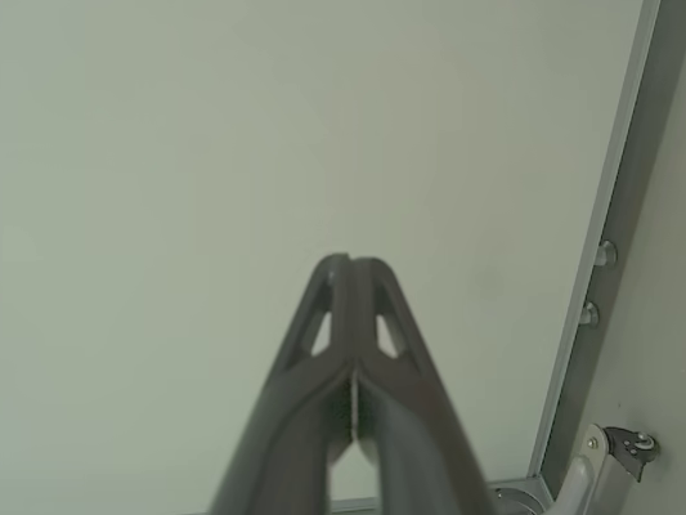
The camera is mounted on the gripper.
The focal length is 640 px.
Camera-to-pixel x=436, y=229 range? ~79.6cm
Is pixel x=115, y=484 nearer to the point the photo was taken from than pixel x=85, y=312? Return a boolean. false
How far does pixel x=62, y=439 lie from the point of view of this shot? ~85.4cm
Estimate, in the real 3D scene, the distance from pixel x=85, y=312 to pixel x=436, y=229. ~44.6cm
